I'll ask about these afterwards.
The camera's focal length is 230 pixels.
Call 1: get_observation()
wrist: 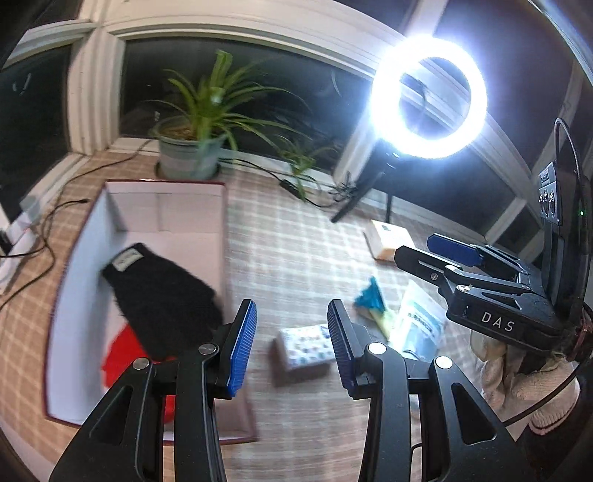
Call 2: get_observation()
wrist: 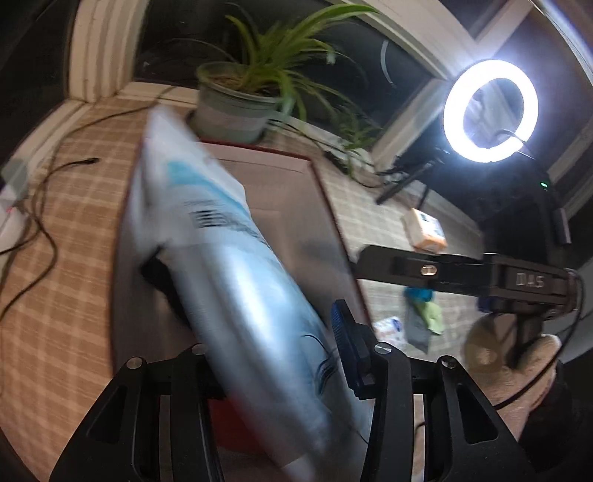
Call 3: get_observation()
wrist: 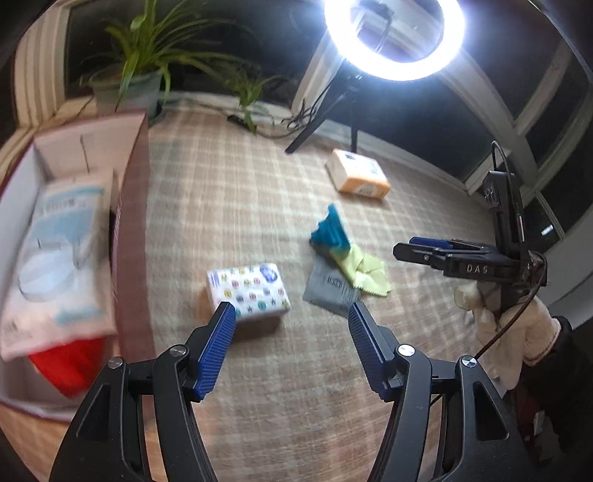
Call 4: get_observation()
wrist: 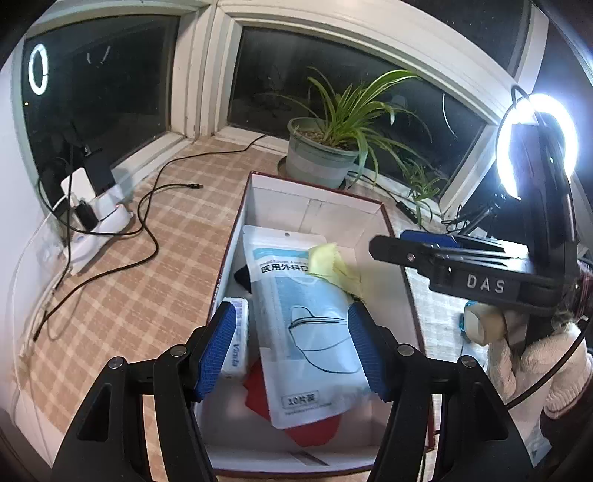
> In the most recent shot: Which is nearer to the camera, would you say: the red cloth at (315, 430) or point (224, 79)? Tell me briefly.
The red cloth at (315, 430) is the nearer one.
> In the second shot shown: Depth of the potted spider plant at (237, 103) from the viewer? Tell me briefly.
Looks like 26.1 cm.
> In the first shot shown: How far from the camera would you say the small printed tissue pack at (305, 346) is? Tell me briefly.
26.3 cm or so.
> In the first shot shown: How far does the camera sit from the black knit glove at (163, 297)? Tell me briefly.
Depth: 21.5 cm.
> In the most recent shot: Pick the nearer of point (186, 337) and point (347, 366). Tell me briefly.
Point (347, 366), by the look of it.
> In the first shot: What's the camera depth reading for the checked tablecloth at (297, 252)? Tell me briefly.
It's about 41.2 cm away.
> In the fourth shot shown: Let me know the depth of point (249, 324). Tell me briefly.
That's 21.3 cm.
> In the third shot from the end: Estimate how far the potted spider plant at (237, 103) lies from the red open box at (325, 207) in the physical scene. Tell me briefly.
~19.6 cm
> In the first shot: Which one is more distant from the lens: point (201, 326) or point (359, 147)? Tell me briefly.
Probably point (359, 147).
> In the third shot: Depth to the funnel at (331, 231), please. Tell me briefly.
The depth is 29.0 cm.
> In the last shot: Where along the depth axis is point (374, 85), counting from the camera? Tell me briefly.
27.2 cm from the camera.
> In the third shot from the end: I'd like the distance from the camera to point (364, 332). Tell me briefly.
Point (364, 332) sits about 9.3 cm away.
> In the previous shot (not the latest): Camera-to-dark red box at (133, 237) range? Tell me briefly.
Estimated at 16.8 cm.
